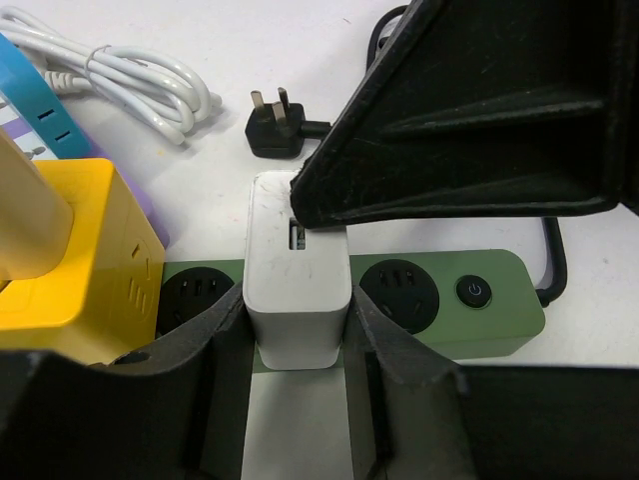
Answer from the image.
what is distance between the yellow cube adapter located at (x=94, y=260) and the green power strip located at (x=499, y=295)
Use mm. Digits only. Answer: 164
Estimate depth: the spot at pixel (x=497, y=227). Use mm. Digits only. Answer: 236
The white plug located at (x=298, y=269) or the power button located at (x=474, y=293), which one's closer? Answer: white plug
Say which is nearer to the lens: the yellow cube adapter located at (x=94, y=260) or the green power strip located at (x=499, y=295). Answer: yellow cube adapter
What's nearer the camera in this picture, the open socket located at (x=400, y=289) or the spot at pixel (x=591, y=85)? Answer: spot at pixel (x=591, y=85)
So how far away from us is the spot at pixel (x=440, y=436) in this picture? Use mm. Digits only. Answer: 43
please estimate depth for the spot at pixel (x=354, y=57)
Use mm. Digits only. Answer: 322
